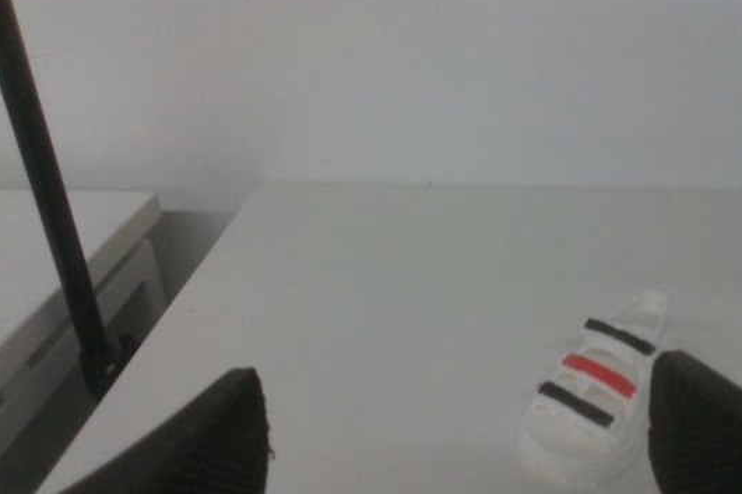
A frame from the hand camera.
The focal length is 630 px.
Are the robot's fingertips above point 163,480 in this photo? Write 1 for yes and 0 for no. 1
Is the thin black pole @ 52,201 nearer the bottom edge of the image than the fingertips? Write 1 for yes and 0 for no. 0
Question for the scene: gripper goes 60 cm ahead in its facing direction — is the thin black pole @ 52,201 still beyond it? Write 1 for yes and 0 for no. 0
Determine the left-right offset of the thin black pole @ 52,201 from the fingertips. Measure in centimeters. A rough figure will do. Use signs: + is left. 27
